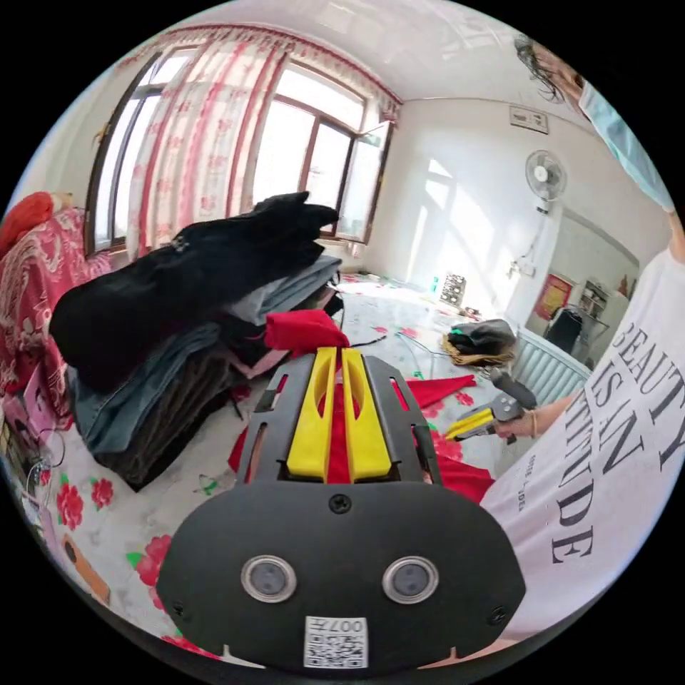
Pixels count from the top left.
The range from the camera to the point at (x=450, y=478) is 0.386 m.
